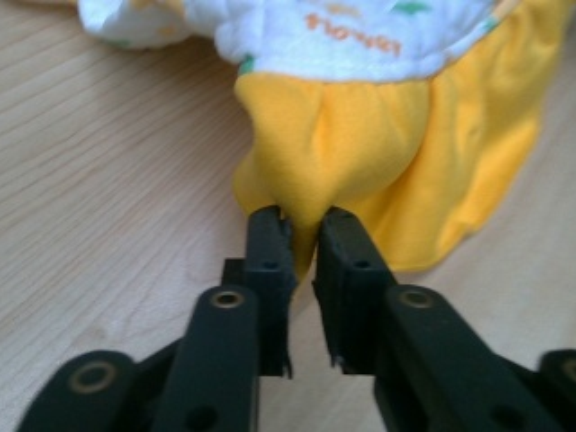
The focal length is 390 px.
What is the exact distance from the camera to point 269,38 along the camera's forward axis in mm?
119

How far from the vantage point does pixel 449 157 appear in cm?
14.5

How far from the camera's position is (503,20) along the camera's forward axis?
0.536 ft

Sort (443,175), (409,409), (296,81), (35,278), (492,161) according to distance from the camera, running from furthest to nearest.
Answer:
(492,161), (443,175), (35,278), (296,81), (409,409)

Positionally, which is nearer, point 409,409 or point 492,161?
point 409,409

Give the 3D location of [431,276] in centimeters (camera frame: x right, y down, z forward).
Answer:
(5.6, 2.4, 15.8)

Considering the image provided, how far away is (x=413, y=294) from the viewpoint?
7.3cm

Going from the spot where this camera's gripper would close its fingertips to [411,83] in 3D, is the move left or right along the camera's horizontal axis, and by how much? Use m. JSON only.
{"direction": "right", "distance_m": 0.037}

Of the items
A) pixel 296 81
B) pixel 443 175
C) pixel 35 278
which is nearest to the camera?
pixel 296 81

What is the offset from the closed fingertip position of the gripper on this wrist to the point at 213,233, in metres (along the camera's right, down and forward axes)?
(-0.030, 0.000, 0.032)

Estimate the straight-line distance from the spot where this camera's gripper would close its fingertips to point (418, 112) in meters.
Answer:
0.051

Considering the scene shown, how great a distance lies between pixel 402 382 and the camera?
0.228 feet

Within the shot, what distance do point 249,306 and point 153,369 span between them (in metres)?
0.018

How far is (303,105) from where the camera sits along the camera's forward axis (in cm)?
9.6

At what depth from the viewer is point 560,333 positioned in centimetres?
16.0

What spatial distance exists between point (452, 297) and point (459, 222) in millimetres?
31

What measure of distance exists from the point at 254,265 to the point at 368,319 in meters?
0.025

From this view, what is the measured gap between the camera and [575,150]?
0.689 ft

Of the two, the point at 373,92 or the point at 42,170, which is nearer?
the point at 373,92

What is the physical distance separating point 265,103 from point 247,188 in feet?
0.105

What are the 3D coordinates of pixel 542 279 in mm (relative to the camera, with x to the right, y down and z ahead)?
(105, 27, 170)

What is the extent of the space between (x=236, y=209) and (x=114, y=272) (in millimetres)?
50

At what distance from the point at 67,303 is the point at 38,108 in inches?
3.24

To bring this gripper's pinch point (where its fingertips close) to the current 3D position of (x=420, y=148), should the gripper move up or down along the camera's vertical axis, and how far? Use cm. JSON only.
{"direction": "up", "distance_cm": 3.0}

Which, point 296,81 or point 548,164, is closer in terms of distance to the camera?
point 296,81

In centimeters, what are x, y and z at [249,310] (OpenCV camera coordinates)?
(-0.7, 1.6, 6.6)

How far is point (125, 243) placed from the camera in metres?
0.135
